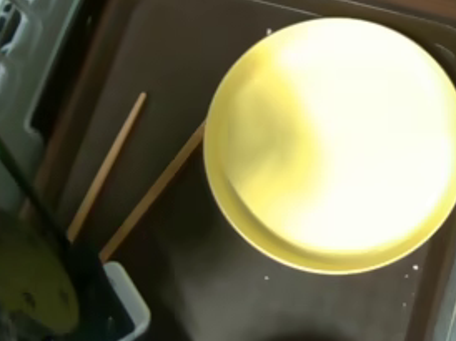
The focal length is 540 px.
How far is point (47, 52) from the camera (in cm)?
40.0
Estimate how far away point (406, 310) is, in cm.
37.0
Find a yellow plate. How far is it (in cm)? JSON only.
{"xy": [338, 133], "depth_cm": 39.9}
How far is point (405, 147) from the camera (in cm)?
39.1
